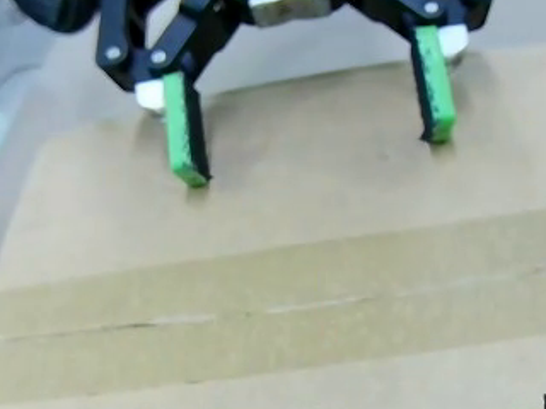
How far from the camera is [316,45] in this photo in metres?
0.490

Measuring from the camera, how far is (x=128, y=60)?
22.9cm

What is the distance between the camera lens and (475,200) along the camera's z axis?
0.196 meters

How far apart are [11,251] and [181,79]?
95 millimetres

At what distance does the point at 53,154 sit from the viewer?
0.274 metres

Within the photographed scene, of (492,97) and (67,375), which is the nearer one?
(67,375)

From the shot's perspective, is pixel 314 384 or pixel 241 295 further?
pixel 241 295

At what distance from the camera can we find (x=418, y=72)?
0.695ft

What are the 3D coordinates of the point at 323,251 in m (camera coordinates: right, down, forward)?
(0.016, 0.015, 0.196)

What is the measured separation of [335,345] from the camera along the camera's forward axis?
6.65 inches

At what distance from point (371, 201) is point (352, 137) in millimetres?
36

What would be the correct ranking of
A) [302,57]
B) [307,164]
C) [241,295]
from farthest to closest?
[302,57], [307,164], [241,295]

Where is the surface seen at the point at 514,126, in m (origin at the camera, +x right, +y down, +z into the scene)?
(0.088, -0.030, 0.217)

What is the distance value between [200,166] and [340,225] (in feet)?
0.189

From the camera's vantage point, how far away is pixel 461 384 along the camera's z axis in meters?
0.150

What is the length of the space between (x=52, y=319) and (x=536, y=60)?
21.6cm

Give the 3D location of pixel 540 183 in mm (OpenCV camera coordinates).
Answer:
(88, -9, 195)

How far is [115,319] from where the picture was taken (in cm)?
19.5

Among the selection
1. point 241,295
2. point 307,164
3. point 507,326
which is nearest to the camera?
point 507,326

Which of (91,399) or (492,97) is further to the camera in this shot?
(492,97)

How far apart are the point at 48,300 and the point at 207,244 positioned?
6.0cm

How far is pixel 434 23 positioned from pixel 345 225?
0.080 metres

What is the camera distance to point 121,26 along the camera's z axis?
23.1cm
